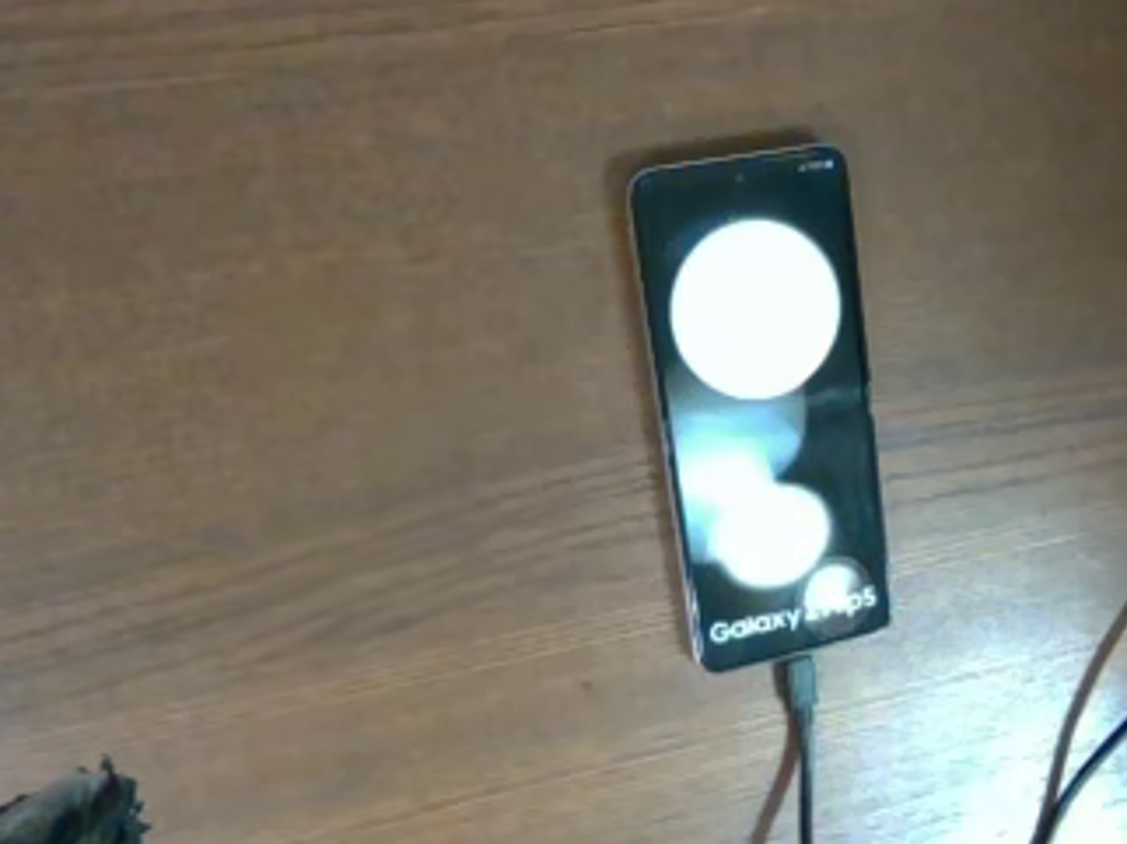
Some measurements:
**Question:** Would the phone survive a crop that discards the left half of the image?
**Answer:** Yes.

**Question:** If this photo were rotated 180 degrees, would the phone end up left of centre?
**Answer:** Yes.

